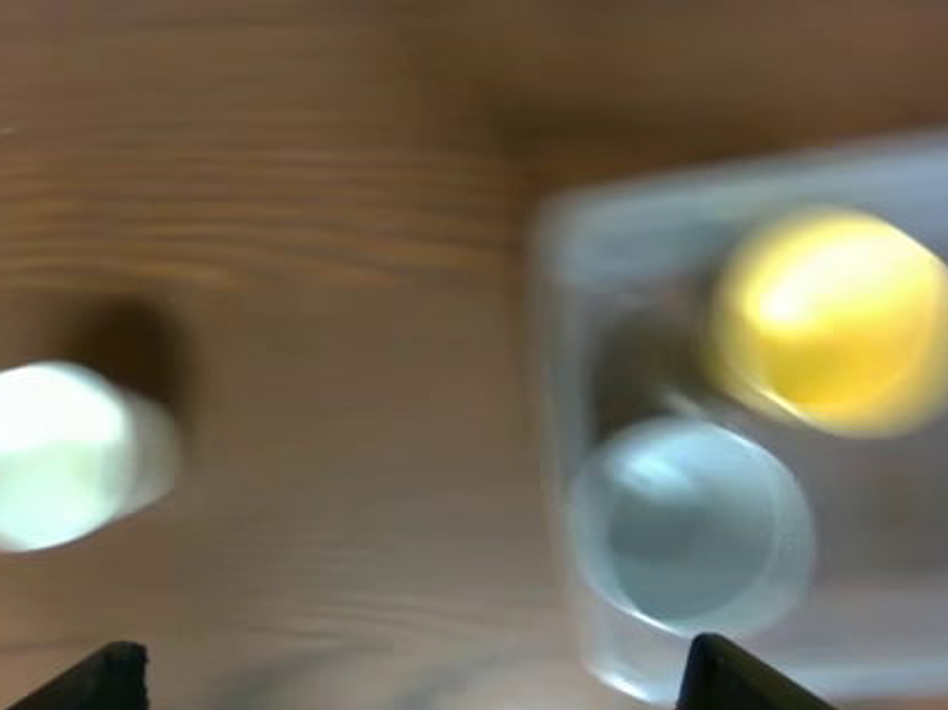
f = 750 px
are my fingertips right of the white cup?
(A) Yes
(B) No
(A) Yes
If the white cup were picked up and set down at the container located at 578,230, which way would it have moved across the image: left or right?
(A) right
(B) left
(A) right
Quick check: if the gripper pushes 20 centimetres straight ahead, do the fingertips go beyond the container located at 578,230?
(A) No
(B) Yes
(A) No
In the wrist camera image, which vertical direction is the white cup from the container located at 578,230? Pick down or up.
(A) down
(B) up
(A) down
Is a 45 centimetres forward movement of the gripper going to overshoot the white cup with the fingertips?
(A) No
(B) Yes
(B) Yes
